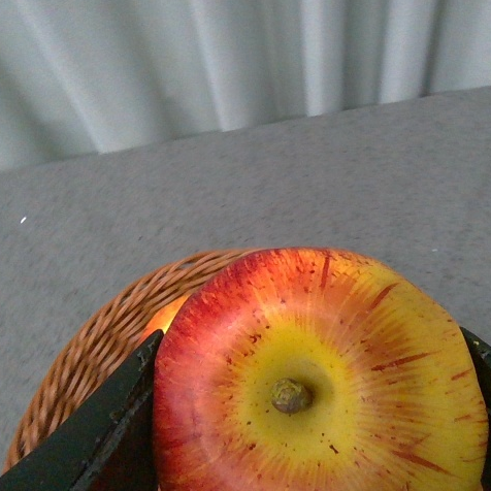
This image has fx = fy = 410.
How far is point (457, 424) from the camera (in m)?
0.07
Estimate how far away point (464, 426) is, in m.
0.07
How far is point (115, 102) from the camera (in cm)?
42.5
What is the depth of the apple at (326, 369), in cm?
7.5
